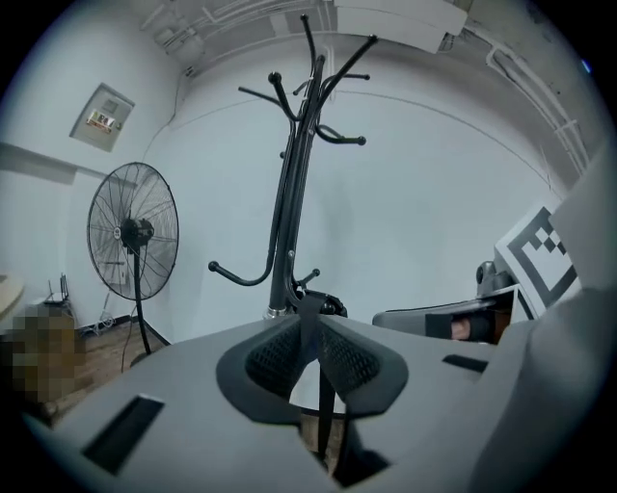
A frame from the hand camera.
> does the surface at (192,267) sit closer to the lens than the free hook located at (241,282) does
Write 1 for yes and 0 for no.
0
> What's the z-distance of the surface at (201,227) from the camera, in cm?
About 86.4 cm.
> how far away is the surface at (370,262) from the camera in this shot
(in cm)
67.9 cm or so.
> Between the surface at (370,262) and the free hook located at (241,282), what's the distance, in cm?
approx 59.9 cm
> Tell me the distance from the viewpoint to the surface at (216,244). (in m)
The camera is 0.837 m from the surface at (216,244).
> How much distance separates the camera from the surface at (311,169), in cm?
It's roughly 74.5 cm from the lens.
